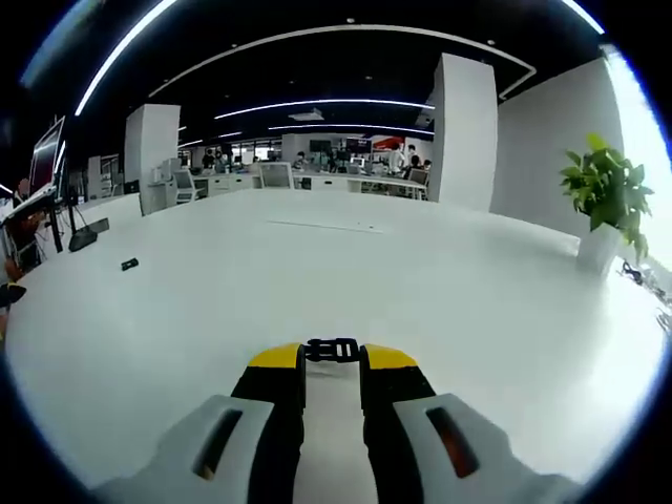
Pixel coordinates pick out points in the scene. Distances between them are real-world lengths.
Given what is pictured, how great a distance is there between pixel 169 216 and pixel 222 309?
1.805 ft

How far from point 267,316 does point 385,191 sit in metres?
2.911

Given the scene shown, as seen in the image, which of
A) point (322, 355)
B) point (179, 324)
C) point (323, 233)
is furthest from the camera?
point (323, 233)

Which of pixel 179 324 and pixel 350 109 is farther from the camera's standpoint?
pixel 350 109

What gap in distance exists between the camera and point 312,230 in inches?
18.07

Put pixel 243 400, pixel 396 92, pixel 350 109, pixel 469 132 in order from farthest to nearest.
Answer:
1. pixel 350 109
2. pixel 396 92
3. pixel 469 132
4. pixel 243 400

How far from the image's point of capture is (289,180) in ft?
7.696

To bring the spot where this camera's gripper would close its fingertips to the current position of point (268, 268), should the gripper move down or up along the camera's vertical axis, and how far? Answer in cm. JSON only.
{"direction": "up", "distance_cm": 3.5}

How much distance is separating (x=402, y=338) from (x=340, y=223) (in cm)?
38.2

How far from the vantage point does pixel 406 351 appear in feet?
0.495

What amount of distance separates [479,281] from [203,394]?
333 mm

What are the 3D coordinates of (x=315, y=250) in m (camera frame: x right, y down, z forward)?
(-0.030, -0.003, 0.350)

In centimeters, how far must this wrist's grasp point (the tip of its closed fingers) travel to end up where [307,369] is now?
3.7

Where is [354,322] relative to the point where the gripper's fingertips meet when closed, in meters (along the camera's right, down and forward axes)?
(0.005, 0.005, 0.056)

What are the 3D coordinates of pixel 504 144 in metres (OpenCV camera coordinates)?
(2.330, -1.484, 2.116)

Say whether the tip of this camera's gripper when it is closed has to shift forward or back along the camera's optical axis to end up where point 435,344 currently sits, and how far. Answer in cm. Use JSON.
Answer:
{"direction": "forward", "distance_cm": 2.8}

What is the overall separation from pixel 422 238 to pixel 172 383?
18.84 inches

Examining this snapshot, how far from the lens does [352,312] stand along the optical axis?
0.649 feet

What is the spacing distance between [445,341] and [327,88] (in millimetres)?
4682

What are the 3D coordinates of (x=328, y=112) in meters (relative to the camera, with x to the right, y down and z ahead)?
(-0.154, -3.227, 4.423)

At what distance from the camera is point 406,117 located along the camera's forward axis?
13.713ft

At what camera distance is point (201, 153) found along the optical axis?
14.706ft

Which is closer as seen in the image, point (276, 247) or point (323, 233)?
point (276, 247)

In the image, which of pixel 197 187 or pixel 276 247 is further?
pixel 197 187

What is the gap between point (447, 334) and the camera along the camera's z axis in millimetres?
167

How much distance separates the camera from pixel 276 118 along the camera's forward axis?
175.47 inches

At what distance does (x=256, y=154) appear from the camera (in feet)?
15.804
